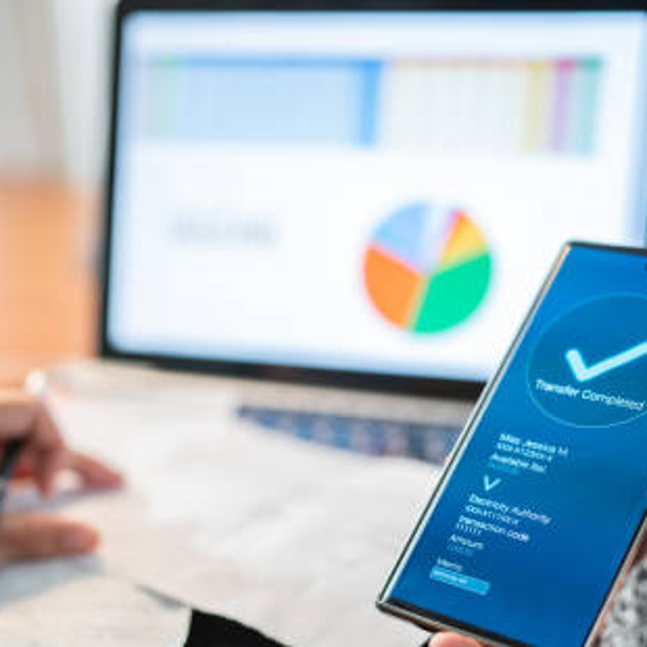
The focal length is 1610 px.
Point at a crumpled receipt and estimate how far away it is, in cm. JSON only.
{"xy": [253, 524], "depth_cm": 77.4}
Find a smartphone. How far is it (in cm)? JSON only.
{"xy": [572, 451], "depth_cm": 61.7}
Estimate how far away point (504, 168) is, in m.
0.850
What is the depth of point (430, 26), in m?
0.854
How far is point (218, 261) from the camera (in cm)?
91.5
